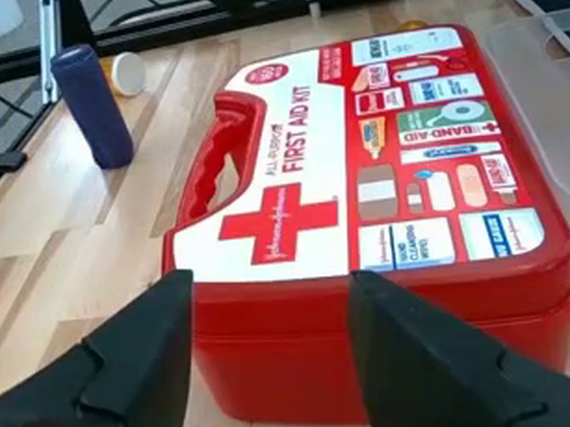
- Determine whether the spot at [502, 292] or the spot at [162, 372] is closer to the camera.
- The spot at [162, 372].
- What is the depth value of the spot at [288, 414]?
- About 27.3 cm.
- Would you say the spot at [69, 169] lies more than 26 cm from where the camera is?
- Yes.
- How far does the camera sit from the spot at [500, 381]?
- About 6.9 cm.
- What's the straight distance from the spot at [288, 414] over to the spot at [338, 238]?
- About 8.6 cm.
